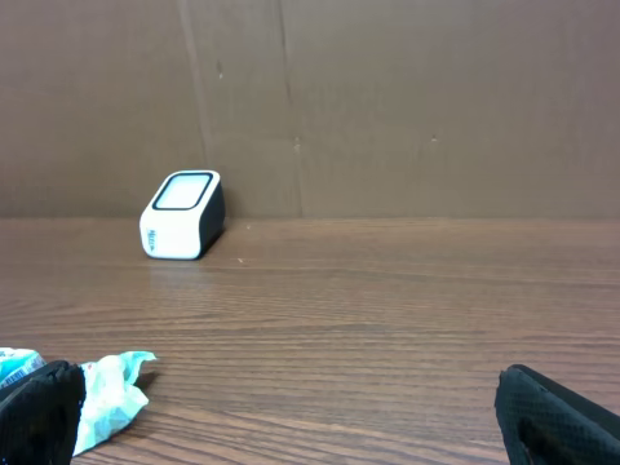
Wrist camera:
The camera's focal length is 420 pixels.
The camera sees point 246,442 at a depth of 11.8 in.
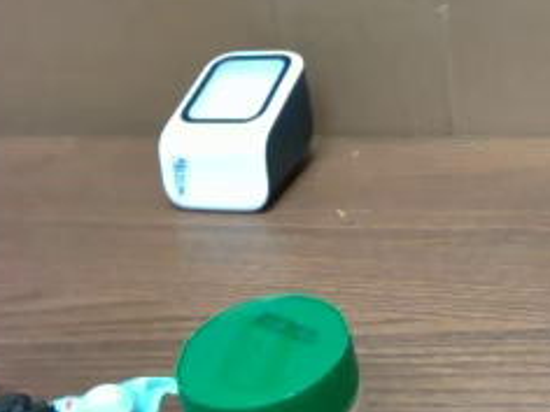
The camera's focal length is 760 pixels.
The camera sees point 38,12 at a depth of 31.2 in.
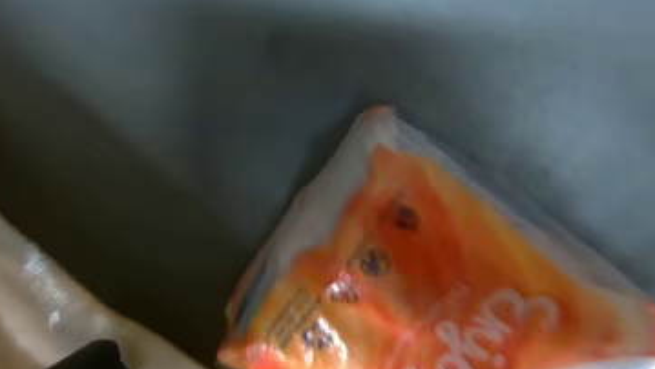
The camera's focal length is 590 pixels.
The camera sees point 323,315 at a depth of 3.8 in.
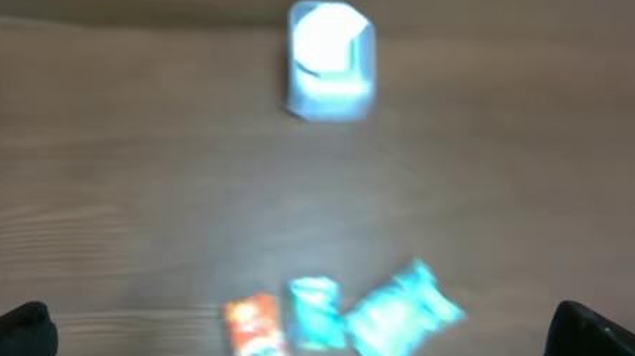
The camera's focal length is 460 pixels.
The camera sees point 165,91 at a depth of 23.4 in.
